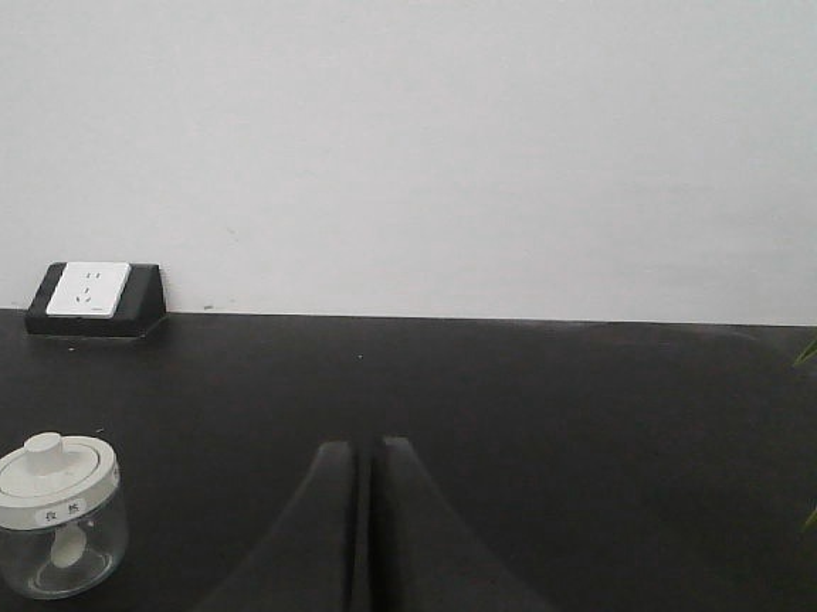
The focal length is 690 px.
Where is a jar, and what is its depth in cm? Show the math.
Position in the image: (53, 499)
Edge pixels: (37, 436), (78, 591)
Apparent size = √((78 - 37)² + (591 - 436)²) = 160 px
Actual size ≈ 10.2 cm
Distance from the camera = focal length × actual size / apparent size = 690 × 10.2 / 160 = 44.0 cm
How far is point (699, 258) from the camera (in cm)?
86.1
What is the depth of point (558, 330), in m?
0.865
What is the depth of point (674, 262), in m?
0.865
